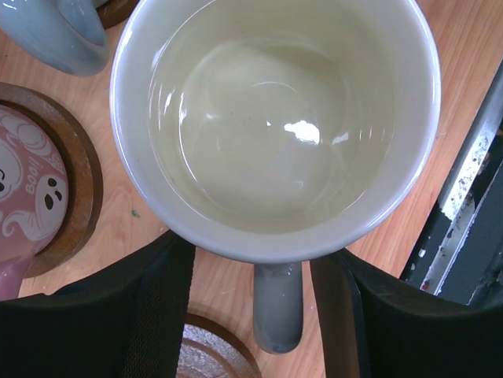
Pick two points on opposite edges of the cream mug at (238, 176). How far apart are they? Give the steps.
True size: about 7.7 cm
Edge pixels: (130, 176), (417, 176)
Apparent size = 417 - 130 = 287 px
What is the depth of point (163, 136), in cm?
10.8
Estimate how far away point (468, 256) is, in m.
0.192
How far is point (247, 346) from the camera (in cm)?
20.4
